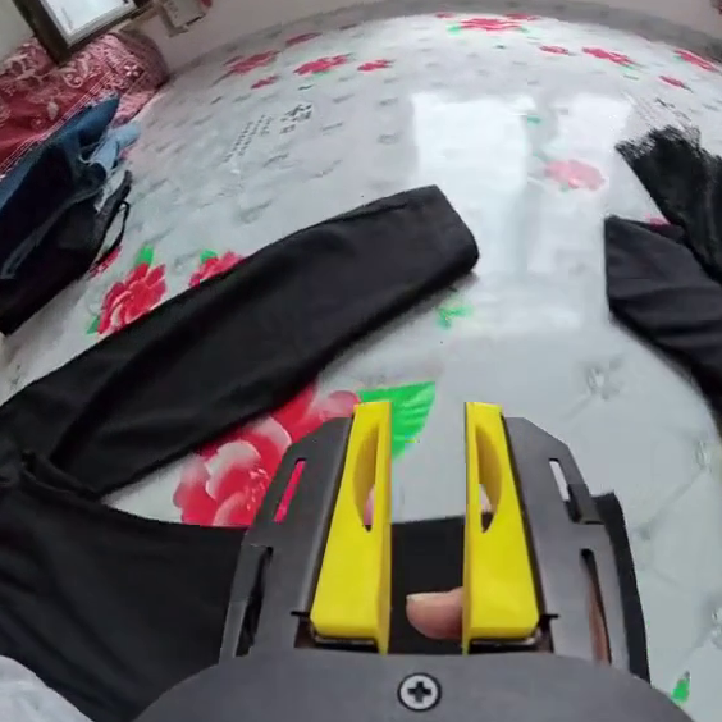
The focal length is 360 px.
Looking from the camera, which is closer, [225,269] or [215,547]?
[215,547]

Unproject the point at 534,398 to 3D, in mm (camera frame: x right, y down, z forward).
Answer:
(139, 28, 265)

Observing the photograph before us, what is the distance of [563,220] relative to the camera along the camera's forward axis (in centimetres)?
35.0

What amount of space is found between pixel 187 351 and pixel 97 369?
0.541 feet

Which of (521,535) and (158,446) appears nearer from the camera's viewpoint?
(521,535)

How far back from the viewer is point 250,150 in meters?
0.594

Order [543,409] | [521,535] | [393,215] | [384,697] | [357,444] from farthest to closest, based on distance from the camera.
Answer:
1. [393,215]
2. [543,409]
3. [357,444]
4. [521,535]
5. [384,697]

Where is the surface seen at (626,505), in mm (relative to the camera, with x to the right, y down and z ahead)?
(200, 104, 207)

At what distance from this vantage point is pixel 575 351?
27.6cm

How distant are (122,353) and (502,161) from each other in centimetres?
55.0

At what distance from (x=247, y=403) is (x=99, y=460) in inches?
8.27

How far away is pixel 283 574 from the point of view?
0.209 ft

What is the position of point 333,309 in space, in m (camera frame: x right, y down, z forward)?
(-0.027, -0.051, 0.351)

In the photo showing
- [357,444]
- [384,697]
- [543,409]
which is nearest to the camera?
[384,697]

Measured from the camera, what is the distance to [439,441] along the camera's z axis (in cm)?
26.8

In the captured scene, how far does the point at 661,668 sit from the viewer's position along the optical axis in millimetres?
137

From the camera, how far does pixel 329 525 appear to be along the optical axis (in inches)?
2.93

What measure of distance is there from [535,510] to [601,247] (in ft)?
1.208

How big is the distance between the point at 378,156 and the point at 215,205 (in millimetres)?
257

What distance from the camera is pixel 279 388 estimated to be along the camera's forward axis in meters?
0.320

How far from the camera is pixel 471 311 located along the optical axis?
1.043 feet

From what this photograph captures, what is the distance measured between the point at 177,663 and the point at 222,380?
267 mm

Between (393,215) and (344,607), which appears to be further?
(393,215)
